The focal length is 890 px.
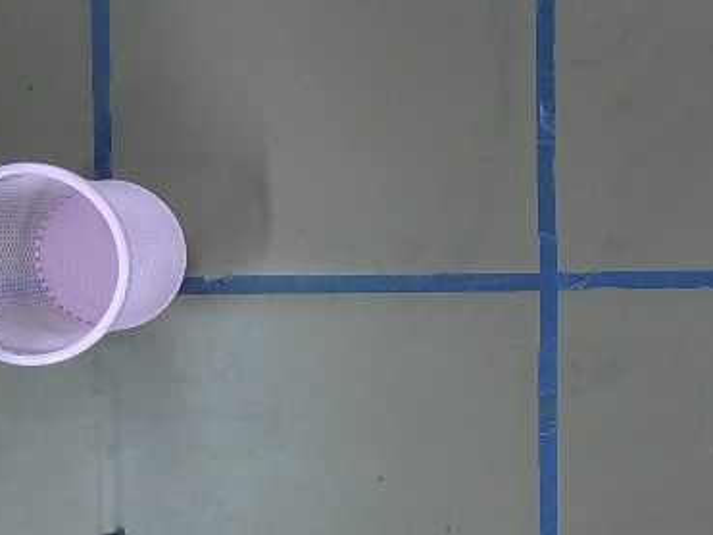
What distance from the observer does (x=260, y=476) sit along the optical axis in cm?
51.1

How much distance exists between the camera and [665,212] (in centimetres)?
47.7

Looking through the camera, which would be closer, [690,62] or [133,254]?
[133,254]

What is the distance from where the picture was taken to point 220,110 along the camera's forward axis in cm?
50.2

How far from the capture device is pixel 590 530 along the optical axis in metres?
0.492

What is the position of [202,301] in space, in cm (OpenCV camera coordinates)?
(-8.5, 1.9, 50.9)

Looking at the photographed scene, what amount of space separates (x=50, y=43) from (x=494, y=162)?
25.3 cm

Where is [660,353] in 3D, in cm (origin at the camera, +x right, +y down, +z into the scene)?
(16.8, 4.8, 48.2)

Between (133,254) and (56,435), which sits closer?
(133,254)

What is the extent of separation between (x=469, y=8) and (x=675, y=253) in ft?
0.575

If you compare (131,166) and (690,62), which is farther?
(131,166)

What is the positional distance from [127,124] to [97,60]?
3.8 cm

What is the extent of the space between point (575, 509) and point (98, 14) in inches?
14.95

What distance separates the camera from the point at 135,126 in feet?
1.667

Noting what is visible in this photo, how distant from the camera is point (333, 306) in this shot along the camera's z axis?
0.501m

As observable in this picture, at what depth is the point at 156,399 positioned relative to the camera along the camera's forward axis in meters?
0.515

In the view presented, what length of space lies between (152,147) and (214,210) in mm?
48

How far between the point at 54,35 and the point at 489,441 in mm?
328

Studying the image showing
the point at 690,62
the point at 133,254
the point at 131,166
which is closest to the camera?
the point at 133,254

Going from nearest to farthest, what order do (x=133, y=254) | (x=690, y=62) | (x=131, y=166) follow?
(x=133, y=254) < (x=690, y=62) < (x=131, y=166)

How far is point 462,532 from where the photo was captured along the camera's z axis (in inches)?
19.69

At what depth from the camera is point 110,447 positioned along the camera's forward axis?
20.47 inches

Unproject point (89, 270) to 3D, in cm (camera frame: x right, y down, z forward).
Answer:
(-14.7, 0.2, 51.4)
